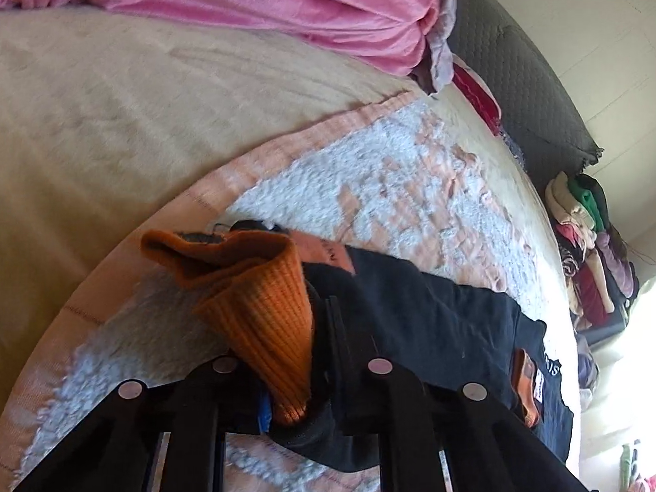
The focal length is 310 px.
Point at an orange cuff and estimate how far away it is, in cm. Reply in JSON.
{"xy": [261, 314], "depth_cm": 8.1}
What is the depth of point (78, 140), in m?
0.121
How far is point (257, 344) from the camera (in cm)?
8.1
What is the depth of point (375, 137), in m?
0.298
